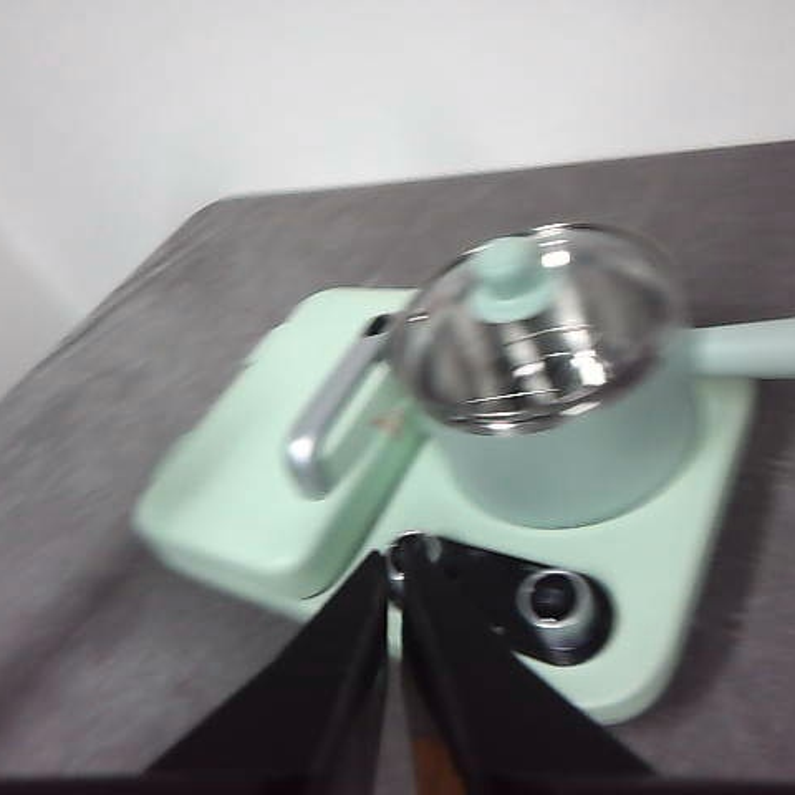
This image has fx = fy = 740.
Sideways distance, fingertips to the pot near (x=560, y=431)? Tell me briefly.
8.0cm to the right.
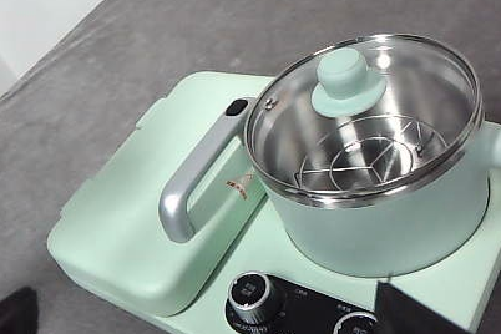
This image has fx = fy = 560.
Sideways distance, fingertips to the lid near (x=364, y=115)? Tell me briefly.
11.2cm to the right.
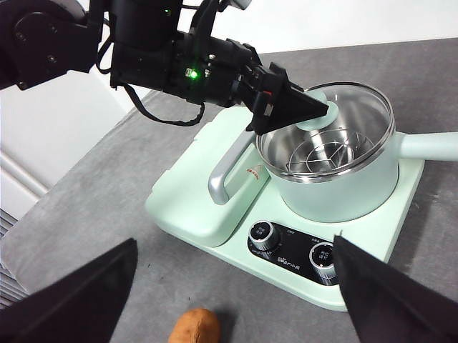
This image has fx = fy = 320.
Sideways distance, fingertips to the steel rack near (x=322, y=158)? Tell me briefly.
11.3cm to the right.
